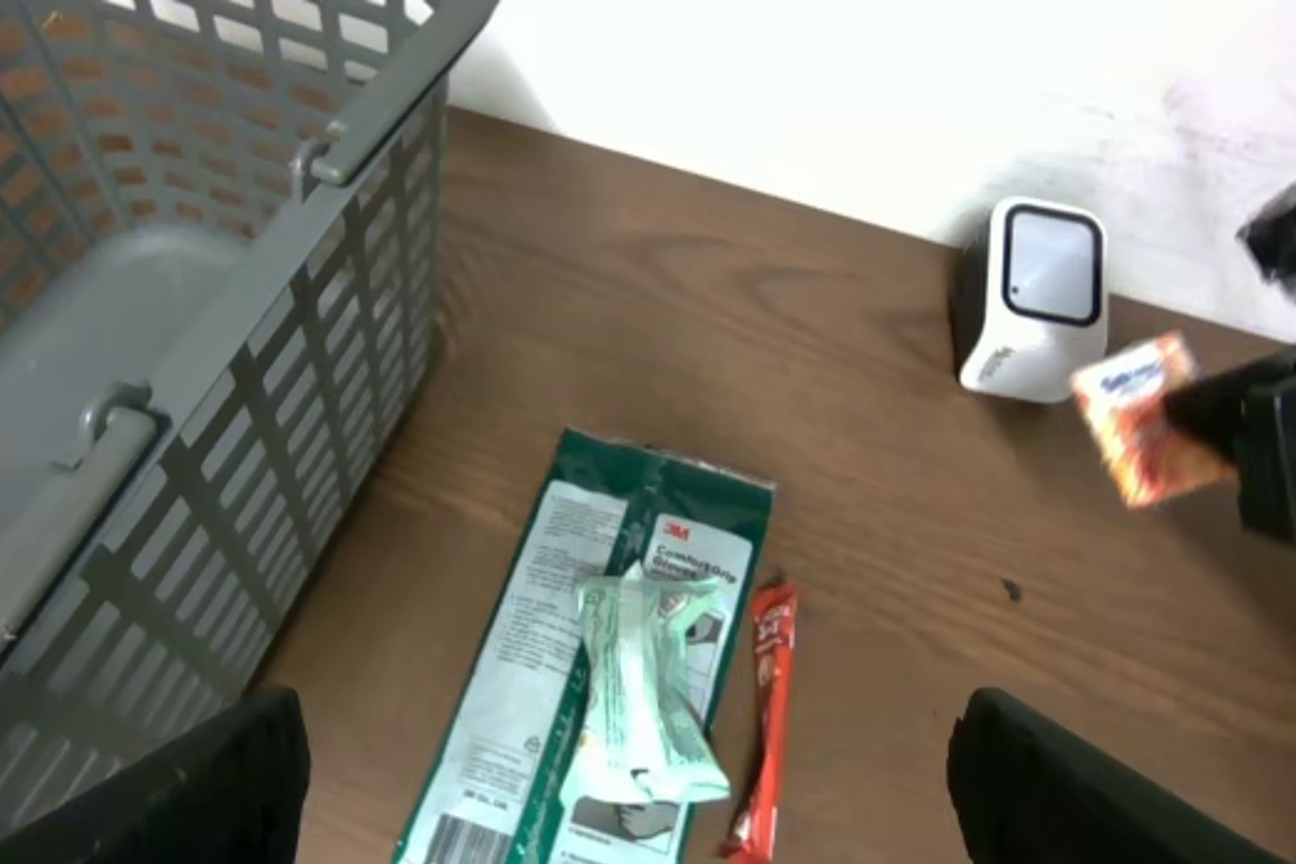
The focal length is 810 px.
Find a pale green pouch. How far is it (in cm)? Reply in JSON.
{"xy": [644, 756], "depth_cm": 39.0}
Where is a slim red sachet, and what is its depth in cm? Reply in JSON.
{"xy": [748, 847], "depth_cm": 40.0}
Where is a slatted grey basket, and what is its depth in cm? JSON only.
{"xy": [135, 172], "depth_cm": 49.9}
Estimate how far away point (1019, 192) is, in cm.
61.1
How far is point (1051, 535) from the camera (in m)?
0.54
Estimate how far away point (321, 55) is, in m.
0.41
